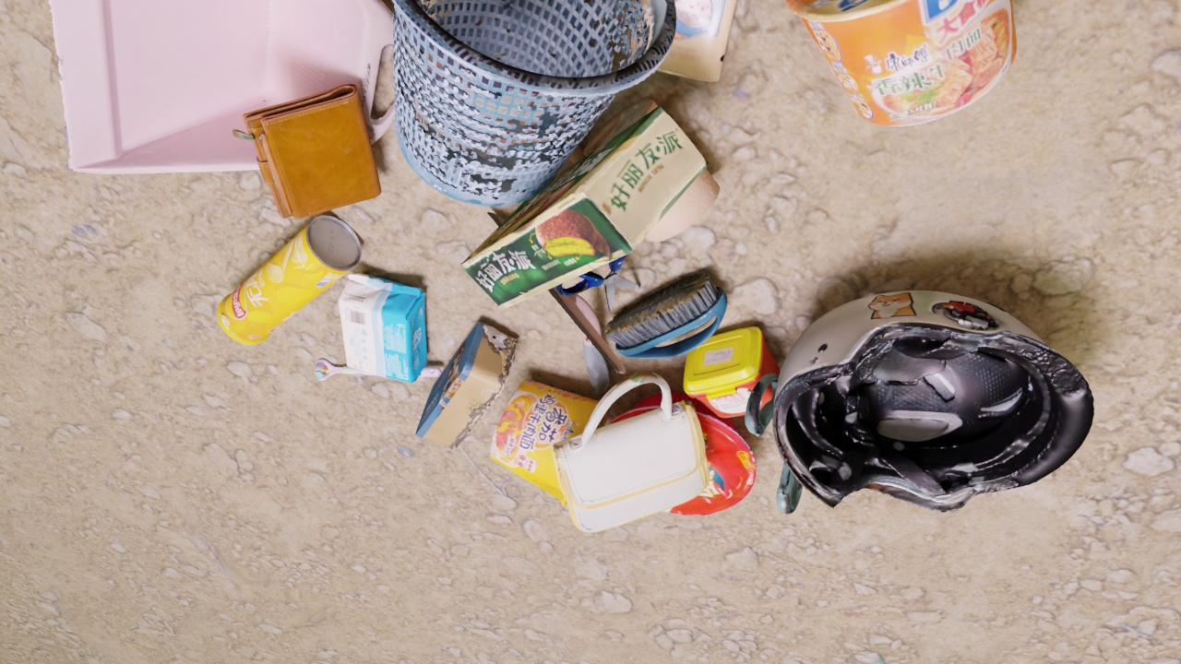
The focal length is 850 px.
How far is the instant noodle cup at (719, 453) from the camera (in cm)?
103.0
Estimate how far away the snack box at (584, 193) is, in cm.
72.6
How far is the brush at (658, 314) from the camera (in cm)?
91.1
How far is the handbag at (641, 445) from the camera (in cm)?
91.0
